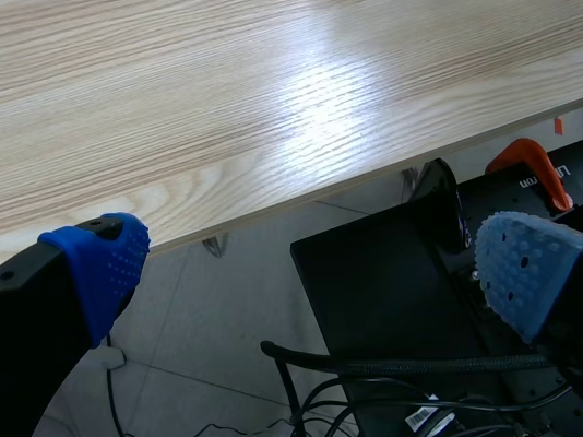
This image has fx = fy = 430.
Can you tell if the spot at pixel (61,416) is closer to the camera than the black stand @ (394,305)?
No.
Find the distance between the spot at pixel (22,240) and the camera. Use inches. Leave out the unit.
8.8
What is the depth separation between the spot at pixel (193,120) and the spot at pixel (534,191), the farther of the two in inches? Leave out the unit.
8.6
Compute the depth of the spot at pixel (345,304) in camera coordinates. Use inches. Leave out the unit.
17.6
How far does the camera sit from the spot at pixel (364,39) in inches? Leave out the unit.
10.9
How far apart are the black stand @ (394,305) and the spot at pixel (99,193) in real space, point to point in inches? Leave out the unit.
12.4
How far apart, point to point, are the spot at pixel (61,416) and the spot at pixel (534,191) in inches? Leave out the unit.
35.9
